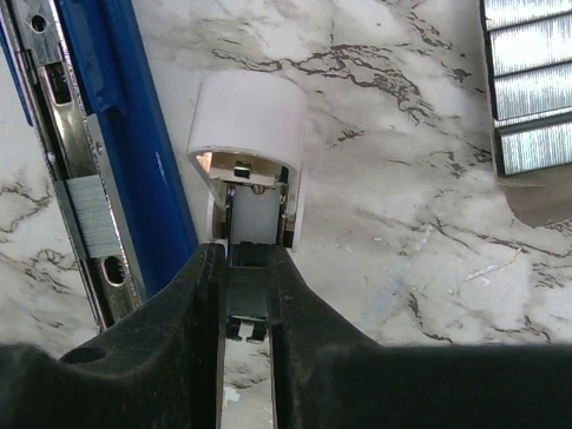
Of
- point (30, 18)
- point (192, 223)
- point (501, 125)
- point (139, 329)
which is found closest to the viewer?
point (139, 329)

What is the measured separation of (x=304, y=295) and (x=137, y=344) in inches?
1.44

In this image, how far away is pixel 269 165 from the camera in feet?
0.336

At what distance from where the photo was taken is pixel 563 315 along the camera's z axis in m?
0.176

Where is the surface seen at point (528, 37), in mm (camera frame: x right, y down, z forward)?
(65, -48, 137)

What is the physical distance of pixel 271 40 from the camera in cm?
14.8

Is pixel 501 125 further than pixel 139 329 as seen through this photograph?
Yes

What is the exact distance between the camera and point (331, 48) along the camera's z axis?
0.486 ft

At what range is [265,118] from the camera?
0.302ft

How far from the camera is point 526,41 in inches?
5.42

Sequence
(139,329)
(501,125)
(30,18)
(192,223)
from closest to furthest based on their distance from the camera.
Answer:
(139,329)
(30,18)
(501,125)
(192,223)

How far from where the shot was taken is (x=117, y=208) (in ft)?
0.469

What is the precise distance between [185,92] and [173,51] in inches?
0.50

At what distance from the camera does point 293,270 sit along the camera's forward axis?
0.117 metres

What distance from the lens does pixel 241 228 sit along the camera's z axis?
15.2 cm

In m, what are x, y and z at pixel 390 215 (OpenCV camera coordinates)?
(0.034, 0.000, 0.167)

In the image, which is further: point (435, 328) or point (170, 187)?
point (435, 328)

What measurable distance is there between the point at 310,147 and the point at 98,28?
7.1 cm

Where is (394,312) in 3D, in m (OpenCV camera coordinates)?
(0.037, 0.034, 0.180)

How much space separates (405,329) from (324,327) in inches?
4.10

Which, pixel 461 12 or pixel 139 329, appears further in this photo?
pixel 461 12
